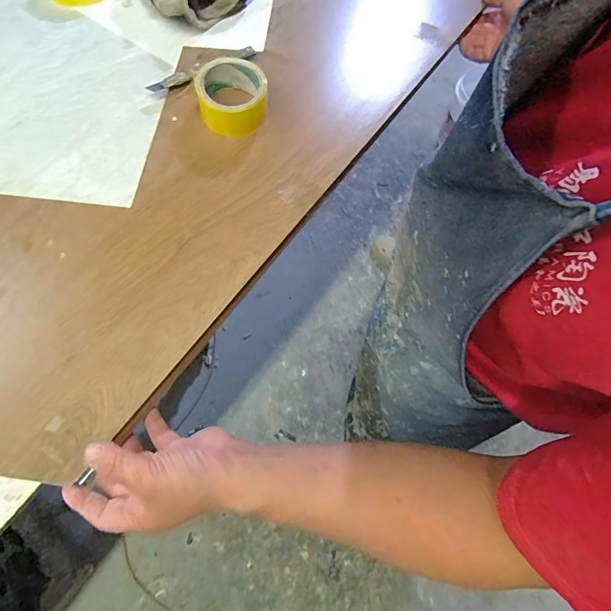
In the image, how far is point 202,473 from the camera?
33.4 centimetres

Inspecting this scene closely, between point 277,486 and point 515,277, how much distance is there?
238 mm

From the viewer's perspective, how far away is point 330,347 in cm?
132.7

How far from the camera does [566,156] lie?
24.4 centimetres

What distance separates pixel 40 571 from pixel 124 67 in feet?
3.770

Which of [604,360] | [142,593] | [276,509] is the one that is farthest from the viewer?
[142,593]

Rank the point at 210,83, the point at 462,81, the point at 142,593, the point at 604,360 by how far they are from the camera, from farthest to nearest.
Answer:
the point at 462,81
the point at 142,593
the point at 210,83
the point at 604,360

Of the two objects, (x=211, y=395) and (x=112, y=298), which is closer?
(x=112, y=298)

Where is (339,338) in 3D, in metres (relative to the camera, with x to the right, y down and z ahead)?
(0.106, 0.103, 1.343)

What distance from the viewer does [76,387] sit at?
1.207 feet

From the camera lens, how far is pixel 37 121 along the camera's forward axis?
1.581ft

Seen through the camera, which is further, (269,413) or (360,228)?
(360,228)

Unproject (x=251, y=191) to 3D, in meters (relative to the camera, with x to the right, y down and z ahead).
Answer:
(-0.067, -0.141, 0.459)

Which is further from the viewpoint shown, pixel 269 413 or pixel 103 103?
pixel 269 413

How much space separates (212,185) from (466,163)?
307mm

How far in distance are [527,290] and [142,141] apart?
477 millimetres

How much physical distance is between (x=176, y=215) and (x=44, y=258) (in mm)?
157

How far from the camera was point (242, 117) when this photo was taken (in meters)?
0.462

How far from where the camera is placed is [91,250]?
41.7 cm

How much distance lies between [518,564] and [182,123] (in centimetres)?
55.3

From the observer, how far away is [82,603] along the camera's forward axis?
1.034m

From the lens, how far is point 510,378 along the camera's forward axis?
378 millimetres

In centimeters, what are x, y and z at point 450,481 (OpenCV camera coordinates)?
(10.8, 13.2, 33.1)
